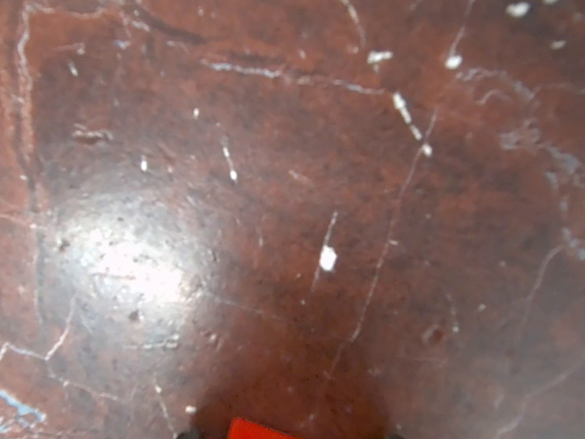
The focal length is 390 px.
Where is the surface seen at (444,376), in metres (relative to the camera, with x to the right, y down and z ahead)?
(0.035, 0.034, 0.093)

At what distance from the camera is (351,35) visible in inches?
3.09

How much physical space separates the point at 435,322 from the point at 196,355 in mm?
56

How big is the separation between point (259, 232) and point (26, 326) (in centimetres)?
6.0

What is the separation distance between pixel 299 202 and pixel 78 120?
49 mm

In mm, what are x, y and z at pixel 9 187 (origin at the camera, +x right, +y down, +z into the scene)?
(-62, -7, 85)

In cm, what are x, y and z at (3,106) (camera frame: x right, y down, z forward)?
(-6.1, -2.2, 8.2)

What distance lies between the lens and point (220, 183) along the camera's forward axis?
8.5 centimetres

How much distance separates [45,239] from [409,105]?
84 millimetres

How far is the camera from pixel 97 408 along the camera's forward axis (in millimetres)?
96

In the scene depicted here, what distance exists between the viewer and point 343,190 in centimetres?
8.5

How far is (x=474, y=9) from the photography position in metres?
0.077

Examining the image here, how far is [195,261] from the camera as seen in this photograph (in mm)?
88

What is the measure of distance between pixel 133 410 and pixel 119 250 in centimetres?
3.8

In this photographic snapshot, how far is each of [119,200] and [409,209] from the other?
0.063 m

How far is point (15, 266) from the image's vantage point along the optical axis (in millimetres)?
89

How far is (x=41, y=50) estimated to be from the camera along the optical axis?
0.262 feet

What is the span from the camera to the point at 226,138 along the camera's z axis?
0.083 m
